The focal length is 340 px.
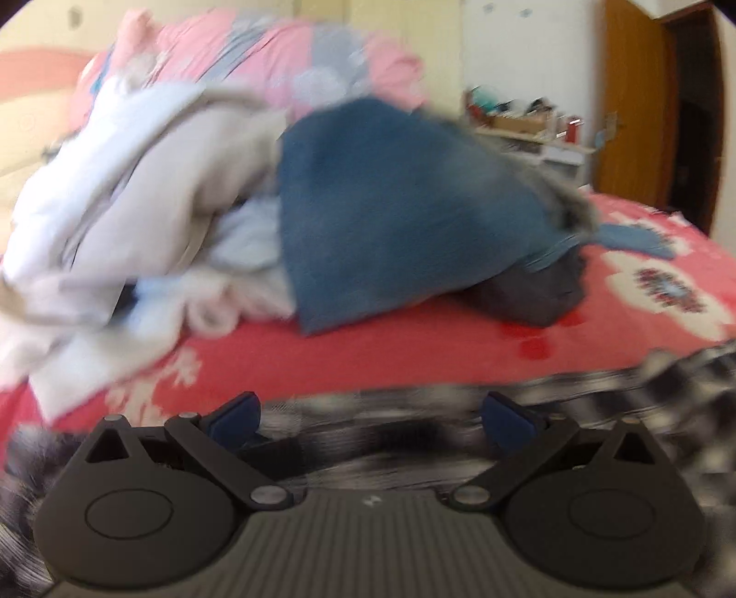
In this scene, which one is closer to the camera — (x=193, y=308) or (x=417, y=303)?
(x=193, y=308)

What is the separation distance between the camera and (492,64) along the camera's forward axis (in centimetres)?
178.4

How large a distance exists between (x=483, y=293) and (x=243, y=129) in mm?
274

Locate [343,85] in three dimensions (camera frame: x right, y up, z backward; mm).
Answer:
(-57, 491, -615)

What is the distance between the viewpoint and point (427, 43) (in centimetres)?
155.0

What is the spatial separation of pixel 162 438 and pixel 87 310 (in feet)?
0.765

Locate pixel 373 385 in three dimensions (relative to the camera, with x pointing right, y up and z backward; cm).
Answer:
(0.2, -4.6, -22.2)

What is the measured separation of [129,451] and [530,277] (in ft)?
1.117

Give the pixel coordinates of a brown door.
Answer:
[640,106]

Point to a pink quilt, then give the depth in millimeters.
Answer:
(285,60), 566 millimeters

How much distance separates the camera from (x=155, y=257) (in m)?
0.223

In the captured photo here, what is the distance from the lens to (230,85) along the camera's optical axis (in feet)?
1.083

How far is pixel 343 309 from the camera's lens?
0.277 m

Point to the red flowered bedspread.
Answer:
(368, 354)

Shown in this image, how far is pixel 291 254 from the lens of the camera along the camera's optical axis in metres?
0.265

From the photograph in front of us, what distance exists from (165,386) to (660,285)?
0.600 metres

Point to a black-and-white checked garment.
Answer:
(414, 442)

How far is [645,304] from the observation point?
0.327 metres

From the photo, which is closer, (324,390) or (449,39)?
(324,390)

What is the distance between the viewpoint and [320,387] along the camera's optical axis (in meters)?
0.219

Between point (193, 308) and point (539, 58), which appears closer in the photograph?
point (193, 308)
